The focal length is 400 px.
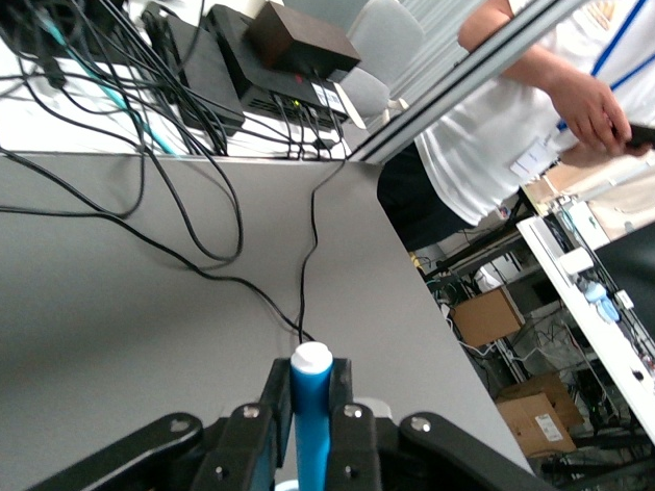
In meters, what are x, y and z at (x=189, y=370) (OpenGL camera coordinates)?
(-0.127, -0.115, -0.368)

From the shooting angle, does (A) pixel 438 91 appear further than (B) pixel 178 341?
Yes

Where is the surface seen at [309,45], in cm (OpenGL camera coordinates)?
(-2.9, 33.2, -66.5)

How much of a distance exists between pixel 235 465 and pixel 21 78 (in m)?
0.46

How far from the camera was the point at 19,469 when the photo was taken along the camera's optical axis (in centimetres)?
25.8

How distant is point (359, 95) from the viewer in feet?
5.23

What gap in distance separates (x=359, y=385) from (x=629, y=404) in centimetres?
157.1

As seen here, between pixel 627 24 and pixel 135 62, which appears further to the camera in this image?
pixel 627 24

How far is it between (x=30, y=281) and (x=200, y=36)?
461 millimetres

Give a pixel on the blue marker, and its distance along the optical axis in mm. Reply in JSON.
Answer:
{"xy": [309, 411], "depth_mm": 147}

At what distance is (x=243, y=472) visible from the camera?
8.6 cm

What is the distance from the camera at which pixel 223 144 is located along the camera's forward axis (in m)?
0.55

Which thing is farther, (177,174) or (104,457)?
(177,174)

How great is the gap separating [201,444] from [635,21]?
0.96 m

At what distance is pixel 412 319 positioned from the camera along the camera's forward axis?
67.6cm

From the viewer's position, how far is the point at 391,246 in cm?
75.1

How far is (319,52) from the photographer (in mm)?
703

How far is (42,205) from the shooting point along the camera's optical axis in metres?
0.35
